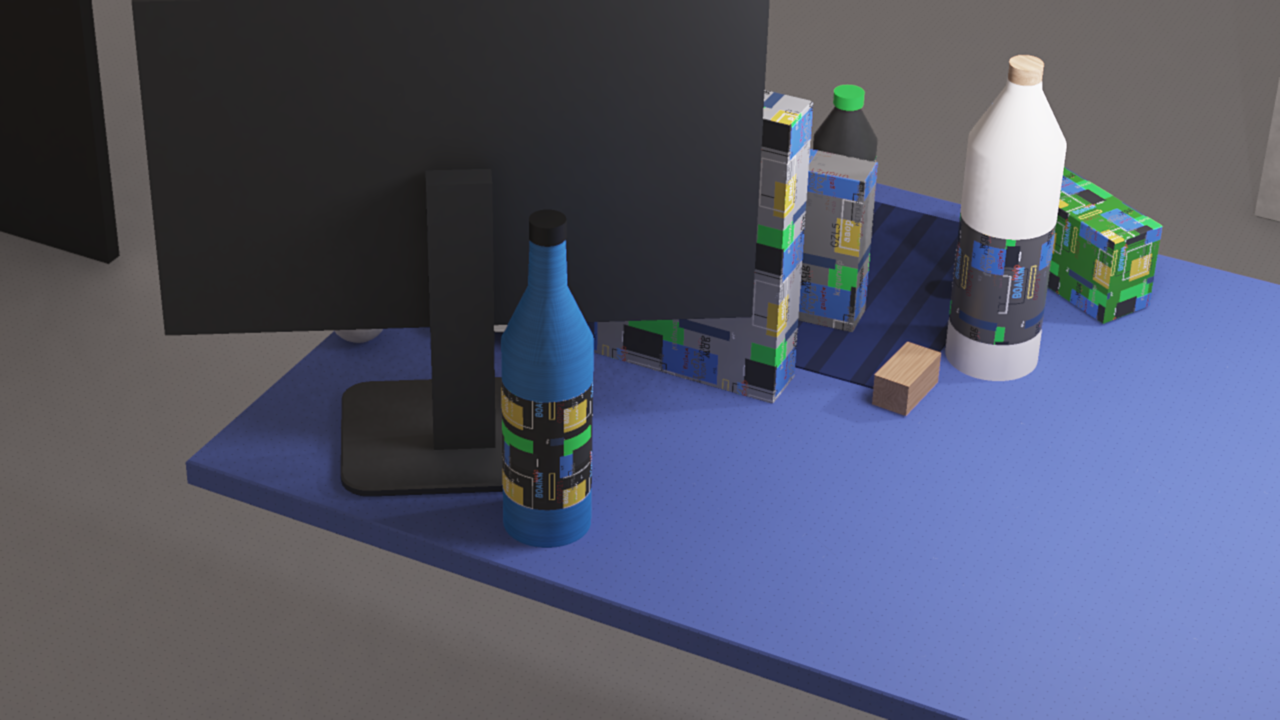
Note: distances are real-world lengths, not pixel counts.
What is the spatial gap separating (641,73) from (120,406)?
1.992 m

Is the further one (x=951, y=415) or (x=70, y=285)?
(x=70, y=285)

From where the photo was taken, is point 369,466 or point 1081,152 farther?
point 1081,152

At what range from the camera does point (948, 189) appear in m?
4.465

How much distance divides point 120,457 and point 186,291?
1668mm

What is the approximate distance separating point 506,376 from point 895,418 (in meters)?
0.426

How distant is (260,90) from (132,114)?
2.710 m

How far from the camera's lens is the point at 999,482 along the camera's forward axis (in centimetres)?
219.1

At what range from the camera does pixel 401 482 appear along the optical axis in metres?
2.155

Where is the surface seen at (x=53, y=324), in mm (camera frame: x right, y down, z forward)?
(-957, -58, 4025)

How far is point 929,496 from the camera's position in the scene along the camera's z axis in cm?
217.2

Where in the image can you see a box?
[1102, 251]

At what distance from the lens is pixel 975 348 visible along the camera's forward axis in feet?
7.593

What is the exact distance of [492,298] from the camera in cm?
211.5

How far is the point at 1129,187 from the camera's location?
4486 millimetres

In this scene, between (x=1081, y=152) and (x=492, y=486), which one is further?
(x=1081, y=152)

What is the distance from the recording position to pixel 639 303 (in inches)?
85.16

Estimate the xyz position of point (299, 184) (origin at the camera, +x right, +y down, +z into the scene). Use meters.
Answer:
(-0.285, -0.147, 2.067)

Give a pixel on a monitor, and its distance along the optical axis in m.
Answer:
[443,182], 2.052 m
